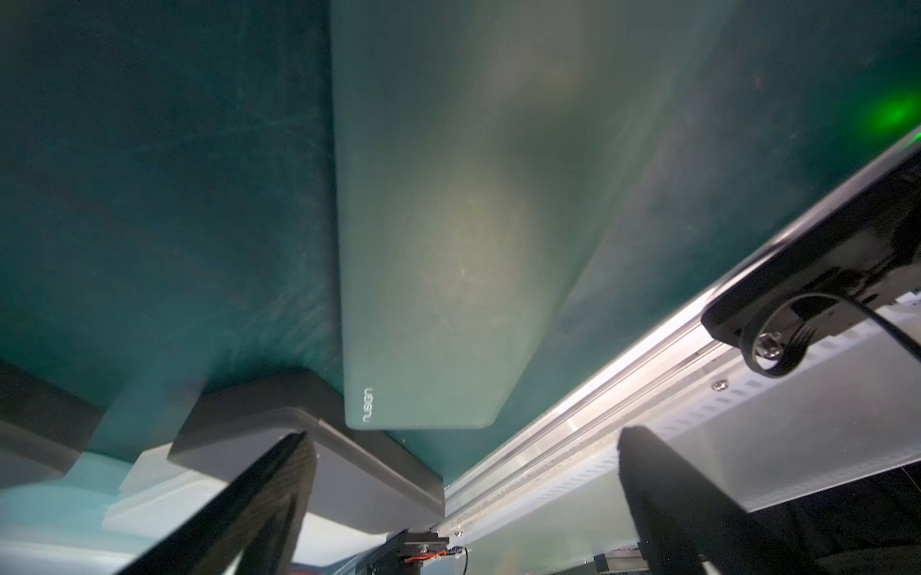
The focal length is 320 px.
The distance separating the green case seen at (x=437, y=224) from the fingertips is 6.5 cm.
